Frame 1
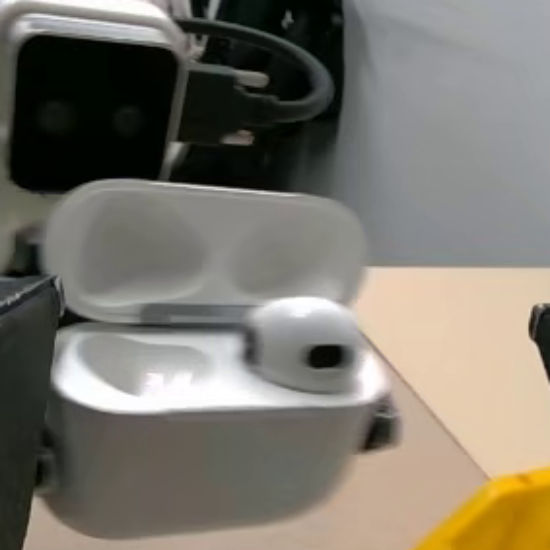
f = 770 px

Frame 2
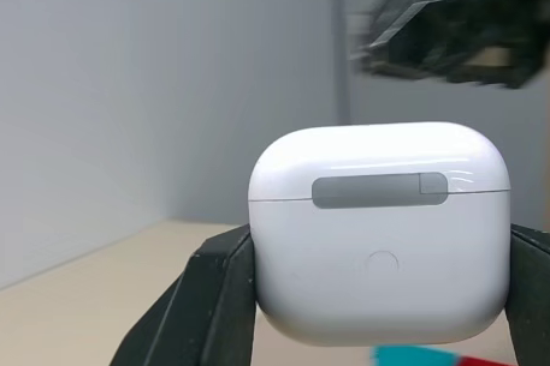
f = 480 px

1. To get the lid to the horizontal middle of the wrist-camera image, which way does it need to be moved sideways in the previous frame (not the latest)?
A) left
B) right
B
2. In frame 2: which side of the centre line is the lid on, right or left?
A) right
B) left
A
